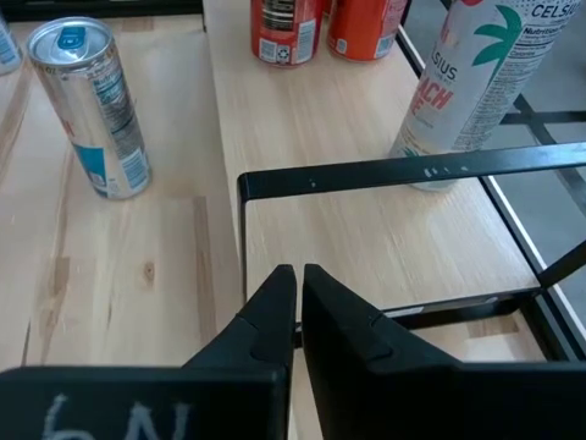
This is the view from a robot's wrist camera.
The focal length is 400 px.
Query: Point (x=178, y=110): less than 17cm from camera?
A. No
B. Yes
Result: A
Query: Which is the far one, point (x=477, y=301) or the frame bar seen at (x=391, y=177)?
A. the frame bar seen at (x=391, y=177)
B. point (x=477, y=301)
Result: B
Query: Range to point (x=195, y=273)?
A. 6.8cm
B. 30.0cm
C. 14.3cm
Result: B
Query: From this vantage point, how far off is point (x=333, y=126)?
A. 23.8cm
B. 34.0cm
Result: B
Query: Estimate the camera's range to point (x=476, y=89).
A. 12.0cm
B. 22.9cm
Result: B
Query: I need to know if point (x=261, y=213) is closer than 60cm to the camera.
A. Yes
B. No
Result: A
